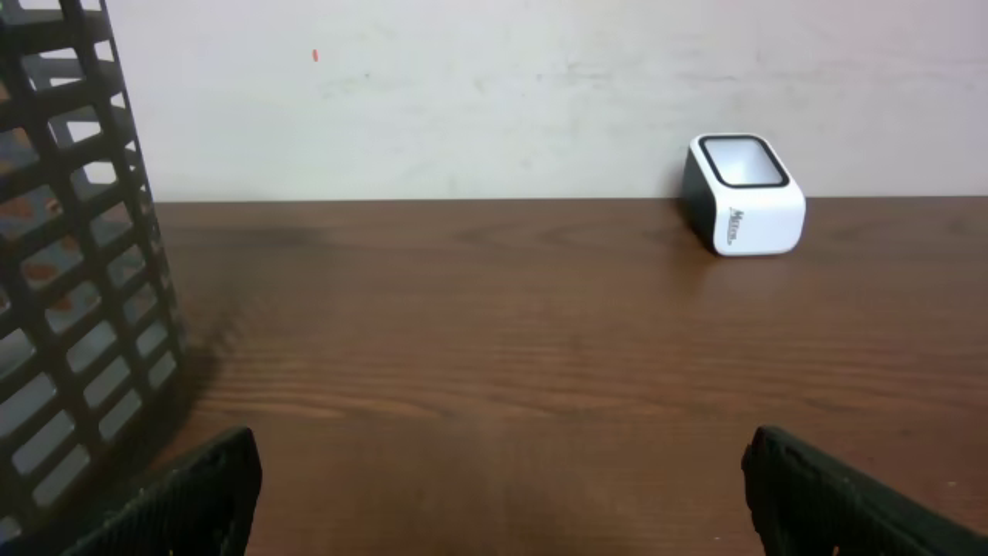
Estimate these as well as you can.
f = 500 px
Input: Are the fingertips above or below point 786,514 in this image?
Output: above
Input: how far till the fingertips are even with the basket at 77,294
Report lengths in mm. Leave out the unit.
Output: 126
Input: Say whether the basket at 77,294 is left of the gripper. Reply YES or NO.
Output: YES
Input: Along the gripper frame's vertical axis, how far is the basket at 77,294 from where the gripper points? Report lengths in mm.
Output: down: 33
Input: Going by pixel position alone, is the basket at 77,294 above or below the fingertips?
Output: above
